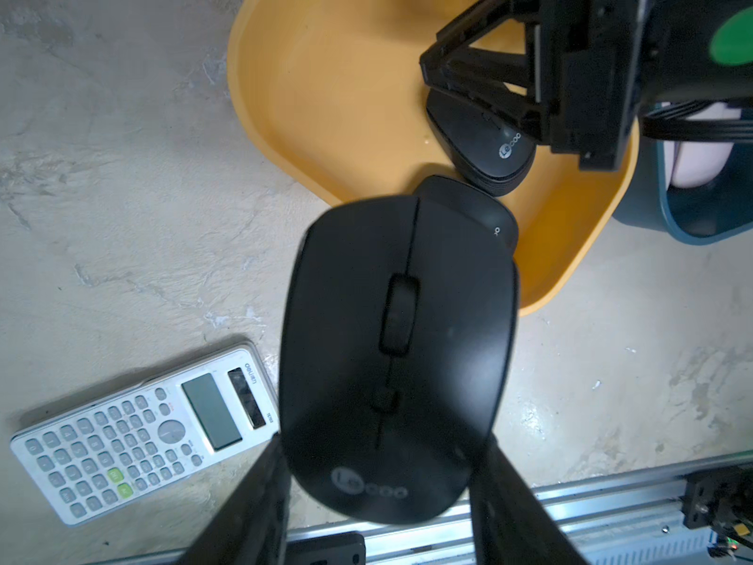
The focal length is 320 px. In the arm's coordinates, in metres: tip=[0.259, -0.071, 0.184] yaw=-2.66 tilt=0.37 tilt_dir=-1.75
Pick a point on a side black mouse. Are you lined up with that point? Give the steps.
Side black mouse: pixel (357, 438)
Going straight down, the gripper lands at: (387, 453)
Gap right in the picture ≈ -0.011 m
Gap up in the picture ≈ 0.017 m
Picture right, in the arm's axes = (cos(yaw), sin(yaw)) = (cos(-2.66), sin(-2.66)) = (-0.886, -0.463)
Picture up, in the arm's axes = (-sin(yaw), cos(yaw)) = (0.463, -0.886)
Move = gap right * picture right + gap up * picture up = -0.011 * (-0.886, -0.463) + 0.017 * (0.463, -0.886) = (0.018, -0.010) m
New position = tip + move = (0.259, -0.071) + (0.018, -0.010) = (0.277, -0.081) m
Distance to move = sqrt(0.018^2 + (-0.010)^2) = 0.021 m
Lined up (within 0.02 m)? 0.021 >= 0.02, so no
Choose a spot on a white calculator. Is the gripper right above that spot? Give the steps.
White calculator: pixel (122, 446)
Going straight down, the gripper lands at: (387, 453)
Gap right in the picture ≈ -0.158 m
Gap up in the picture ≈ -0.086 m (measured parallel to the ground, though from here the point appears above the landing spot)
Picture right, in the arm's axes = (cos(yaw), sin(yaw)) = (cos(-2.66), sin(-2.66)) = (-0.886, -0.463)
Picture up, in the arm's axes = (-sin(yaw), cos(yaw)) = (0.463, -0.886)
Move = gap right * picture right + gap up * picture up = -0.158 * (-0.886, -0.463) + (-0.086) * (0.463, -0.886) = (0.100, 0.149) m
New position = tip + move = (0.259, -0.071) + (0.100, 0.149) = (0.359, 0.078) m
Distance to move = sqrt(0.100^2 + 0.149^2) = 0.179 m
Lined up (within 0.02 m)? 0.179 >= 0.02, so no
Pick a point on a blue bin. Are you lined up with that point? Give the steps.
Blue bin: pixel (740, 208)
Going straight down, the gripper lands at: (387, 453)
Gap right in the picture ≈ 0.330 m
Gap up in the picture ≈ 0.070 m
Picture right, in the arm's axes = (cos(yaw), sin(yaw)) = (cos(-2.66), sin(-2.66)) = (-0.886, -0.463)
Picture up, in the arm's axes = (-sin(yaw), cos(yaw)) = (0.463, -0.886)
Move = gap right * picture right + gap up * picture up = 0.330 * (-0.886, -0.463) + 0.070 * (0.463, -0.886) = (-0.260, -0.215) m
New position = tip + move = (0.259, -0.071) + (-0.260, -0.215) = (-0.001, -0.286) m
Distance to move = sqrt((-0.260)^2 + (-0.215)^2) = 0.337 m
Lined up (within 0.02 m)? 0.337 >= 0.02, so no
